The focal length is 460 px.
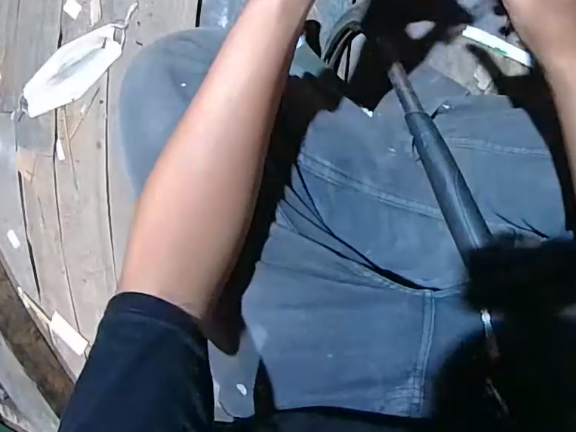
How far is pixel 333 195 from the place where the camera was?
0.38m

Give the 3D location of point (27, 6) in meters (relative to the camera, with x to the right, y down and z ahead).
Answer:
(-0.445, -0.305, 0.612)

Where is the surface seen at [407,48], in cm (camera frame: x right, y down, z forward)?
(13.1, -18.5, 47.8)

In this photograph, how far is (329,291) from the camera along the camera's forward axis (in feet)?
1.18

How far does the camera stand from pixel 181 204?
0.28 metres

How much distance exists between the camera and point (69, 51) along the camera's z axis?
1.967ft

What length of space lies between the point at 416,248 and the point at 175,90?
253 millimetres

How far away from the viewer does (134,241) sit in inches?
11.54

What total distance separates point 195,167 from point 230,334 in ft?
0.54

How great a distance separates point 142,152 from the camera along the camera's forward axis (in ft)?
1.14

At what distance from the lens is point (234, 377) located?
0.40m

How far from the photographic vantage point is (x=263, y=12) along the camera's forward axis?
259 millimetres

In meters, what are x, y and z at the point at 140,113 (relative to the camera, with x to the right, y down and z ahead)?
(-0.116, -0.073, 0.338)

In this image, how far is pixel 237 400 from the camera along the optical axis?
40.7 cm
